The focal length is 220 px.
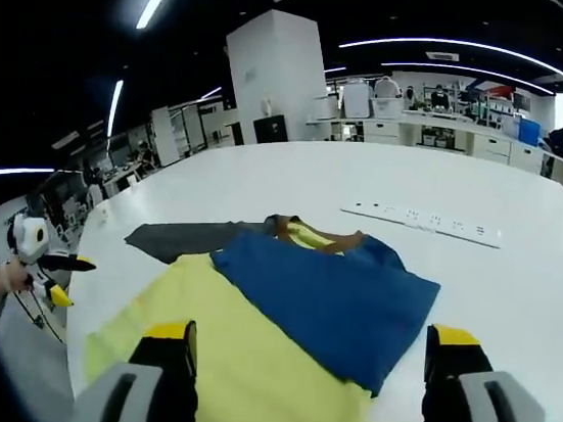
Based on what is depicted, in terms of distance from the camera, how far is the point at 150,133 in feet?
16.010

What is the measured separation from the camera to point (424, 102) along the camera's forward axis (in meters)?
3.644

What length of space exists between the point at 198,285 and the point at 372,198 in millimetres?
348

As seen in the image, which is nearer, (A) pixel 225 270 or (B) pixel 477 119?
(A) pixel 225 270

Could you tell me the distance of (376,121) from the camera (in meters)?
1.835

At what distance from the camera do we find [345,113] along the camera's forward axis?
2073mm

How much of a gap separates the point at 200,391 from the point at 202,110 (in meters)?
6.581

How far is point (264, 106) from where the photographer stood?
247.6 centimetres

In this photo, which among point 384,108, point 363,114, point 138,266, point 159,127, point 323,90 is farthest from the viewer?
point 159,127

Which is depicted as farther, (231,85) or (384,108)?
(231,85)

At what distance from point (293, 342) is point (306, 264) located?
10.4cm

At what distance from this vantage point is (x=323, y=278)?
23.0 cm

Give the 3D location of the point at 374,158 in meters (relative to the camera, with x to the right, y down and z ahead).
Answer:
(0.299, -0.175, 0.645)

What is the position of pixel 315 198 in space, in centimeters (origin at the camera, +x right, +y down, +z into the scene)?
(7.1, -2.6, 45.0)

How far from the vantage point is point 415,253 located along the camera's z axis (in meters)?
0.241

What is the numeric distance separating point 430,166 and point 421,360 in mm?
584

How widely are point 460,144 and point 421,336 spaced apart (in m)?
4.363

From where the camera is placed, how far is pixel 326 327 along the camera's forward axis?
17.4cm

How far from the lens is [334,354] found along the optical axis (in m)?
0.146

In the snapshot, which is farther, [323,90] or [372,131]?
[323,90]

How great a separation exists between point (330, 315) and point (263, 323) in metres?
0.070

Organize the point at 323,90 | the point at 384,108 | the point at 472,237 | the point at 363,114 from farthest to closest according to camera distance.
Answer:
1. the point at 323,90
2. the point at 363,114
3. the point at 384,108
4. the point at 472,237

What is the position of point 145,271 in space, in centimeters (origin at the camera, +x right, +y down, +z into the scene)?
(-25.5, 10.4, 33.0)
